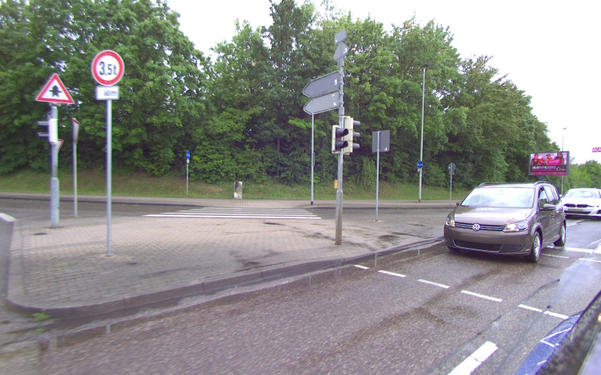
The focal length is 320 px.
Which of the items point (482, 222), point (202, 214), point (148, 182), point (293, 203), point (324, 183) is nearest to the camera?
point (482, 222)

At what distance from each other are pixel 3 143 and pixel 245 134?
17.5 meters

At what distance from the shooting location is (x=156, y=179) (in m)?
23.9

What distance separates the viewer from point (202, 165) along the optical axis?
23518 mm

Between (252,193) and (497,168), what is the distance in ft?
92.6

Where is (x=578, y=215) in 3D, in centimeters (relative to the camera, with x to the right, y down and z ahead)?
(1420, 137, 1634)

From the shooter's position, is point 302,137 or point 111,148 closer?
point 111,148

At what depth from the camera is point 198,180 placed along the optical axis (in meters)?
24.3

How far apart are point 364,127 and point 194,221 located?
18.6 m

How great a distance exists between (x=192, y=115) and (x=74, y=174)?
980 cm

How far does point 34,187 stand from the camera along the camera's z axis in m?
22.0

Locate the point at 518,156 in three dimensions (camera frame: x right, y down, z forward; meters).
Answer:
(32.40, -4.39, 47.39)

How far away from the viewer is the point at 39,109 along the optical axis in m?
21.4

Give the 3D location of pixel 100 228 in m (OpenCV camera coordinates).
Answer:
(-5.28, 1.04, 8.30)

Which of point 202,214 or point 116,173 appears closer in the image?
point 202,214

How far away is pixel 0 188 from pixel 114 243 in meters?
21.0

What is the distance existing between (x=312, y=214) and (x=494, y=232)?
8.34m

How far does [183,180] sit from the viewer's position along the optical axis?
79.4 feet

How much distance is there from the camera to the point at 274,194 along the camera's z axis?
2405cm

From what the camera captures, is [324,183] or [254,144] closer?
[254,144]

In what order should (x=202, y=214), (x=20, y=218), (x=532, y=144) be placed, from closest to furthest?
1. (x=20, y=218)
2. (x=202, y=214)
3. (x=532, y=144)

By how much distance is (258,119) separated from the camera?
2529cm

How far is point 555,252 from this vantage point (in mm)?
7210
